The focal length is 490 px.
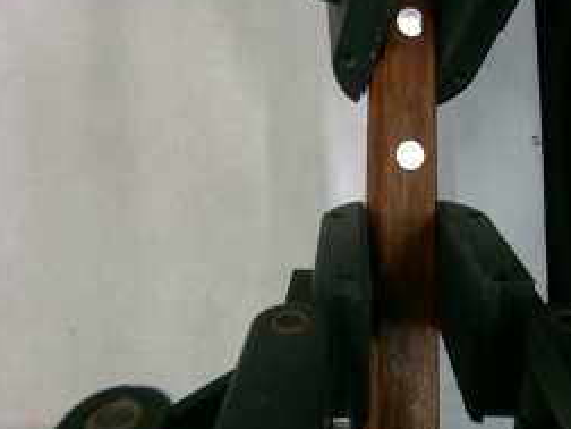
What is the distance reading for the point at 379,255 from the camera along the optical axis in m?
0.086

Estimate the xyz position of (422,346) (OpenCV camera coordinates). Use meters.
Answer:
(0.024, 0.023, 0.084)

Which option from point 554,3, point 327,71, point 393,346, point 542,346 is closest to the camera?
point 542,346

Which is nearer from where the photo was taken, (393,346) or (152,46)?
(393,346)

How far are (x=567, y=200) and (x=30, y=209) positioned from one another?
0.606 ft

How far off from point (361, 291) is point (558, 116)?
15.5 centimetres

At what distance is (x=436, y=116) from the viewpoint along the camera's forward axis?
0.084m

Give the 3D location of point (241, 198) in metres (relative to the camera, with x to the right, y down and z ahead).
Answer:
(-0.012, -0.005, 0.150)

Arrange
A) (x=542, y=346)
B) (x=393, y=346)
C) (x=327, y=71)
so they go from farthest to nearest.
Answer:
(x=327, y=71) → (x=393, y=346) → (x=542, y=346)

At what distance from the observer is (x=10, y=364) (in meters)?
0.156

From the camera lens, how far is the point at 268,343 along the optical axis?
6.4 centimetres

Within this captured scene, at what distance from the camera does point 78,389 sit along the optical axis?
0.154m

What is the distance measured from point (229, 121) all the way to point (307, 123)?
0.075ft

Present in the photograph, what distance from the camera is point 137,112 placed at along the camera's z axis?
0.152 m

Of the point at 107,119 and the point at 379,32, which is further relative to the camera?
the point at 107,119

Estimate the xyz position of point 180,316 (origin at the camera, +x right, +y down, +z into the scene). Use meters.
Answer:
(-0.030, 0.030, 0.152)

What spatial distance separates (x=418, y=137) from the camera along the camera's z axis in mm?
83

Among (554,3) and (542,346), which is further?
(554,3)

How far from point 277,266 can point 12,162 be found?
0.082 meters

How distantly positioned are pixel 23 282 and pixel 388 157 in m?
0.121

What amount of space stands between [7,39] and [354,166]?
0.351 feet

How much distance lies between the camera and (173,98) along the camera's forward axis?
151 millimetres

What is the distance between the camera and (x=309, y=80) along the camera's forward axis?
0.148 metres
